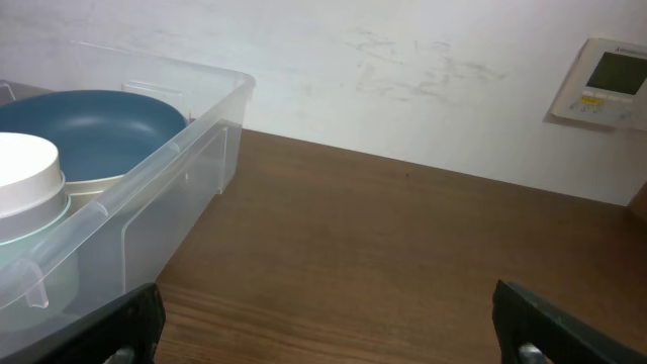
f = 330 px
The lateral move that lines the hand up with the blue bowl @ (106, 126) is twenty-eight centimetres left.
The lateral move that lines the hand up with the container @ (122, 236) is thirteen centimetres left.
Looking down the gripper's axis, the fingertips are behind the blue bowl @ (106, 126) by thirty-four centimetres.
